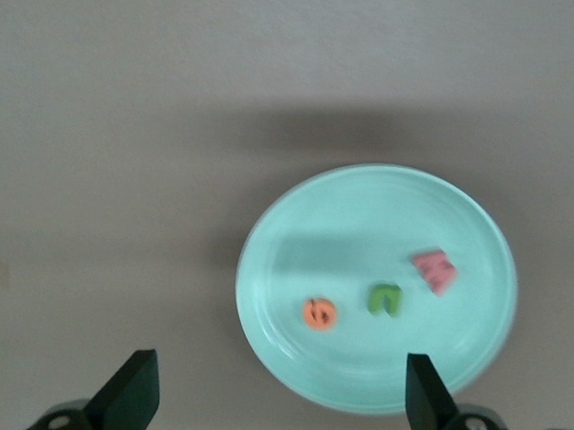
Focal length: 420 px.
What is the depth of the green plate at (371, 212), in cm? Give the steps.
Actual size: about 19.7 cm
Edge pixels: (246, 336), (504, 239)
Apparent size = sqrt((504 - 246)^2 + (336 - 239)^2) = 276 px
Depth = focal length * actual size / apparent size = 420 * 19.7 / 276 = 30.0 cm
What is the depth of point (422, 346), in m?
0.334
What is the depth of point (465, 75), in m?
0.279
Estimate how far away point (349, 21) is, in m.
0.275
